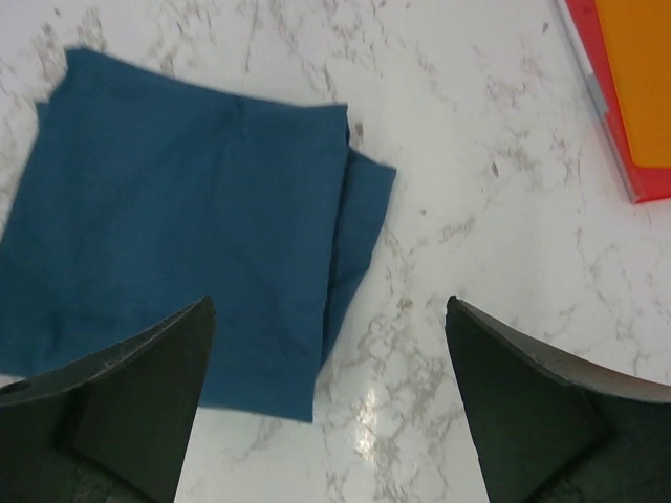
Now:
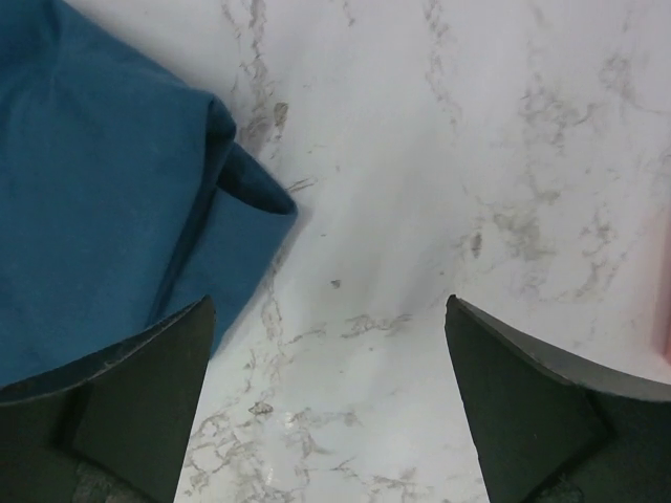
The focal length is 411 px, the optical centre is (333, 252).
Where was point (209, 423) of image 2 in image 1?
[373, 323]
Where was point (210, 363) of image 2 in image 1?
[362, 282]
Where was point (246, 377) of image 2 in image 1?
[389, 285]
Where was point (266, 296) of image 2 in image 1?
[385, 230]
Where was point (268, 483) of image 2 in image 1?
[426, 354]
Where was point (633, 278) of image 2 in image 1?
[591, 164]
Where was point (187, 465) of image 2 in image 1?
[366, 359]
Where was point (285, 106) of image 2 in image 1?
[360, 123]
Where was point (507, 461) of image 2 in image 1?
on the gripper
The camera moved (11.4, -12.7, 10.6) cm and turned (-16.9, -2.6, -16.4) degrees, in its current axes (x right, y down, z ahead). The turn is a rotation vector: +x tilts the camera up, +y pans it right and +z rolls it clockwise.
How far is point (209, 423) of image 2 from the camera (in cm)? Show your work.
In image 1: (373, 323)
Lens distortion: small
Without the rotation = (373, 323) rotated by (16.9, 2.6, 16.4) degrees = (387, 214)
Parallax in y = 214 - 423 = -209 px
Pixels from centre = 214 - 252 = -38 px
Depth = (focal length × move down - pixels from centre × move ahead) / parallax = (411 × (-12.7) - (-38) × 10.6) / (-209) = (-5219.7 - (-402.8)) / (-209) = -4816.9 / (-209) = 23.0 cm
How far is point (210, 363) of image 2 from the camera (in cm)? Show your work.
In image 1: (362, 282)
Lens distortion: small
Without the rotation = (362, 282) rotated by (16.9, 2.6, 16.4) degrees = (389, 171)
Parallax in y = 171 - 363 = -192 px
Pixels from centre = 171 - 252 = -81 px
Depth = (focal length × move down - pixels from centre × move ahead) / parallax = (411 × (-12.7) - (-81) × 10.6) / (-192) = (-5219.7 - (-858.6)) / (-192) = -4361.1 / (-192) = 22.7 cm
